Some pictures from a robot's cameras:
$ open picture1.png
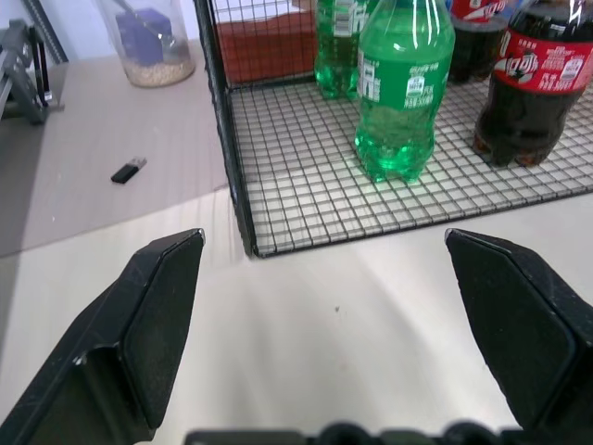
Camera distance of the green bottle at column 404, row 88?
23.5 cm
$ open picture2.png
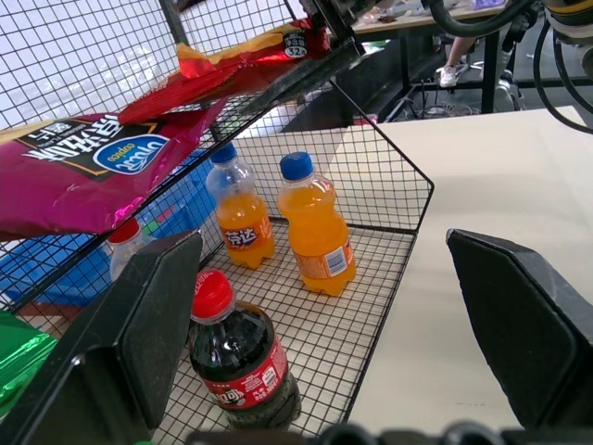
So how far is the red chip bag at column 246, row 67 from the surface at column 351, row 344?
24.3 cm
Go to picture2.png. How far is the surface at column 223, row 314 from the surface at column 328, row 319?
15.2 cm
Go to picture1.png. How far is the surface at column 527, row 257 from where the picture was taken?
7.5 cm
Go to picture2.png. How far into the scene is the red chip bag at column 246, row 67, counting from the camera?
22.0 cm
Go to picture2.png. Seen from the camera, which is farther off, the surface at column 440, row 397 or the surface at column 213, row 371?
The surface at column 440, row 397
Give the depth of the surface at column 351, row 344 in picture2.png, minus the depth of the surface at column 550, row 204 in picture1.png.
7.9 cm
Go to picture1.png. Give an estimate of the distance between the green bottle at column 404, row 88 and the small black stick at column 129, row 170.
23.3 cm
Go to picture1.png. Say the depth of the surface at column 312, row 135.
33.6 cm
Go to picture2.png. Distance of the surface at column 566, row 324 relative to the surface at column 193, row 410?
32.2 cm
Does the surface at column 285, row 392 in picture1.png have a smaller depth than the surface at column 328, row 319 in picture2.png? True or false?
True
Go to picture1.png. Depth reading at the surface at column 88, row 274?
23.8 cm
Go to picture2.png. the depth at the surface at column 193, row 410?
31.5 cm
